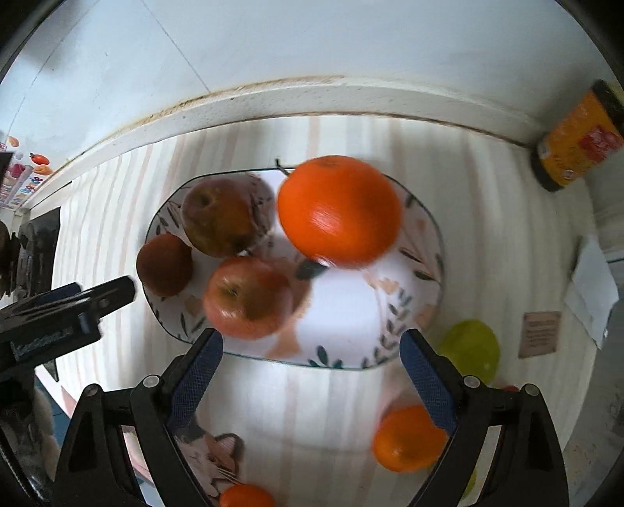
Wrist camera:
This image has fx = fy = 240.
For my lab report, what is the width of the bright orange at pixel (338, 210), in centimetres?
around 8 centimetres
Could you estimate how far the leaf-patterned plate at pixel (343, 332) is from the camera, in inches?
around 7 inches
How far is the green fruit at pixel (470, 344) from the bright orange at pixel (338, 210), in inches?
around 5 inches
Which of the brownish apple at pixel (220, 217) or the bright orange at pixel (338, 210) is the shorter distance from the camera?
the bright orange
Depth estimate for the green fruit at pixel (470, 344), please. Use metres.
around 0.14 metres
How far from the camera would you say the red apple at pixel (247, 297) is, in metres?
around 0.14 metres
